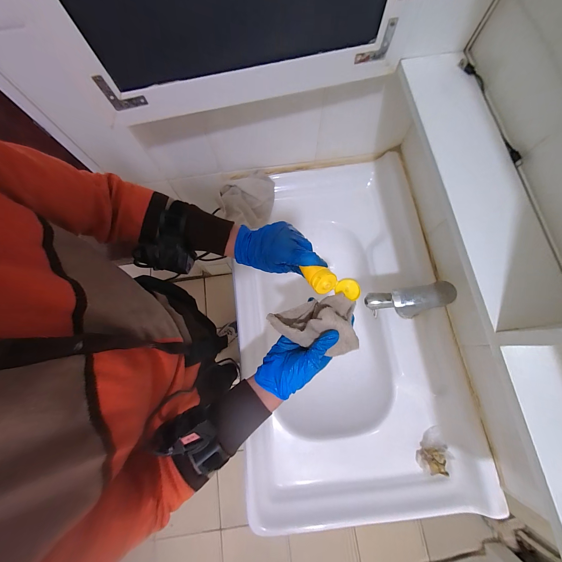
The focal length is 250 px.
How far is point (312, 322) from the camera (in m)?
0.35
